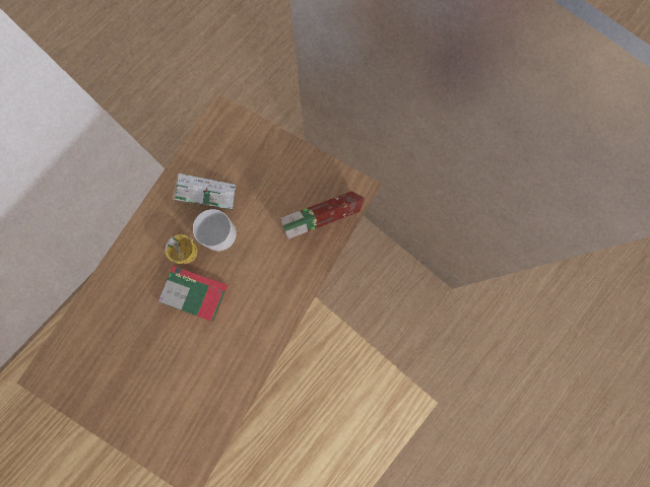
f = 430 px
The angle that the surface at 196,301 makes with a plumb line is 90°.
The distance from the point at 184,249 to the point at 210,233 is 6.0 cm.
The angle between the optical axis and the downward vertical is 11°.
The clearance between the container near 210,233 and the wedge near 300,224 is 9.2 cm.
